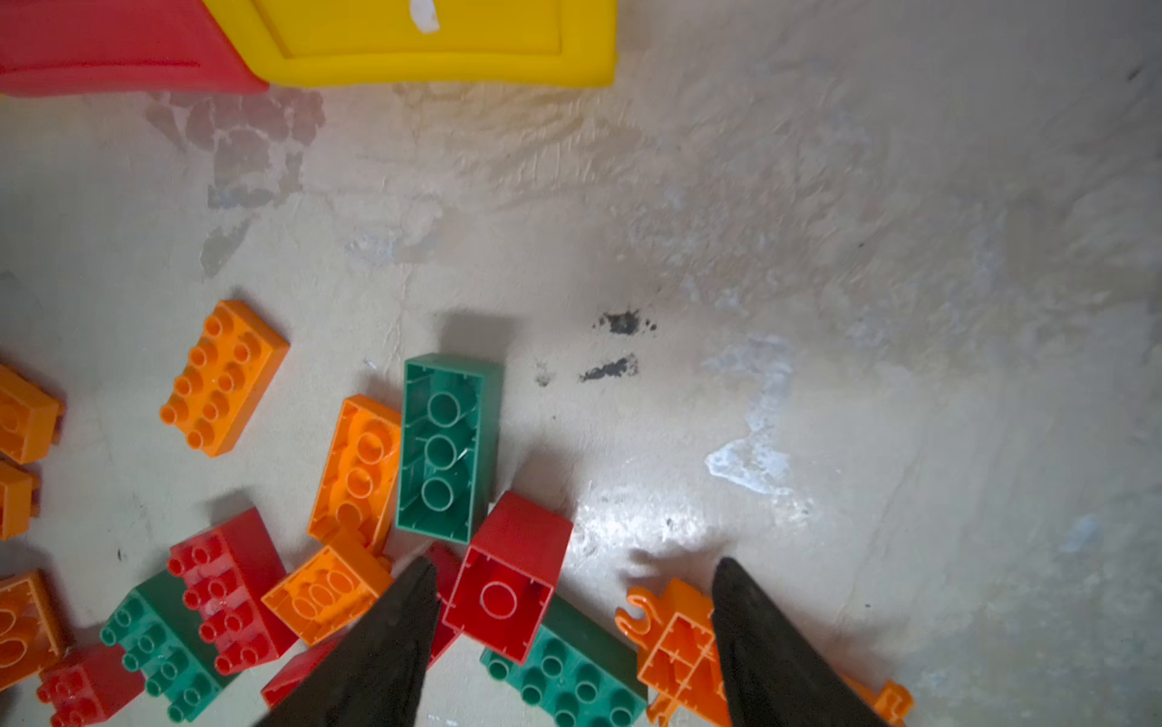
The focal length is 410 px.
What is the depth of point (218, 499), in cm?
20.6
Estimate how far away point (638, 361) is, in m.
0.161
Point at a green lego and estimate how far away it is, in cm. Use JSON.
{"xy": [449, 385], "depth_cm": 15.8}
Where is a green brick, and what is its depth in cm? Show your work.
Position in the image: (151, 624)
Edge pixels: (128, 595), (216, 696)
Size in pixels = sqrt((216 - 128)^2 + (696 - 595)^2) = 134 px
True size: about 6.4 cm
Distance = focal length * true size / size in pixels = 410 * 6.4 / 134 = 19.6 cm
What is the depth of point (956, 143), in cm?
13.4
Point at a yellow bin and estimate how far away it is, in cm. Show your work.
Position in the image: (300, 41)
Edge pixels: (233, 43), (615, 43)
Size in pixels = 615 - 233 = 382 px
True size: about 11.8 cm
Distance = focal length * true size / size in pixels = 410 * 11.8 / 382 = 12.7 cm
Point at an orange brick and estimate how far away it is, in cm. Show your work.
Position in the image: (239, 352)
Edge pixels: (186, 441), (257, 317)
Size in pixels = sqrt((257 - 186)^2 + (441 - 317)^2) = 143 px
True size: about 6.4 cm
Distance = focal length * true size / size in pixels = 410 * 6.4 / 143 = 18.3 cm
